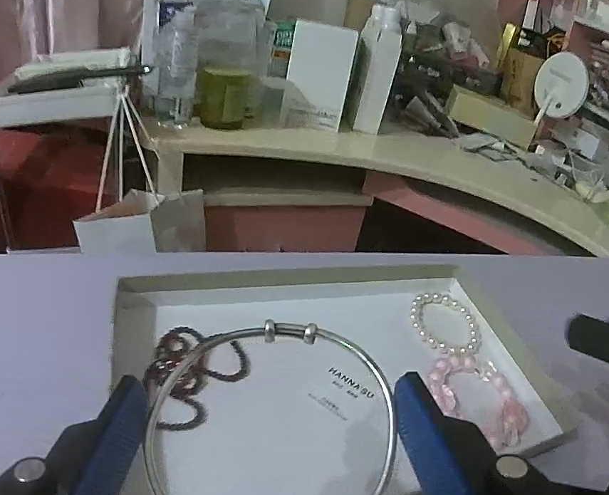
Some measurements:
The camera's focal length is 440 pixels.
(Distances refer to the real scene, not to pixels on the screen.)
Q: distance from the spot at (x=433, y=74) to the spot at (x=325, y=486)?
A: 96.3 cm
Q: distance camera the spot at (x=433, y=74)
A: 95.6 cm
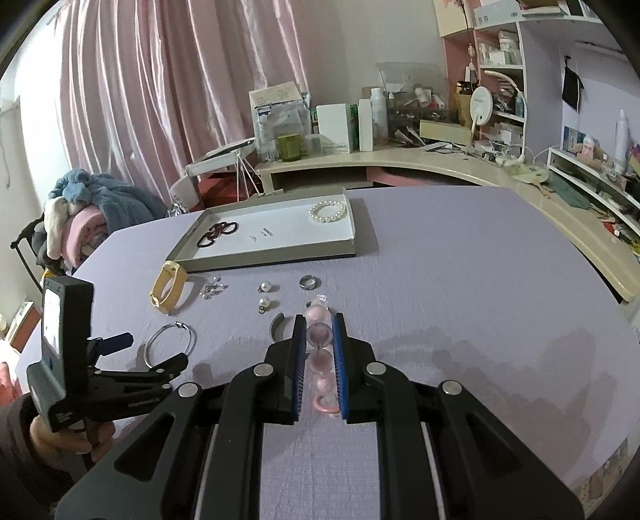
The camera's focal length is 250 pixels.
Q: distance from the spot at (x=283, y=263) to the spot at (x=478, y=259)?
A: 26.9 cm
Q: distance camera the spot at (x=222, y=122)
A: 95.5 cm
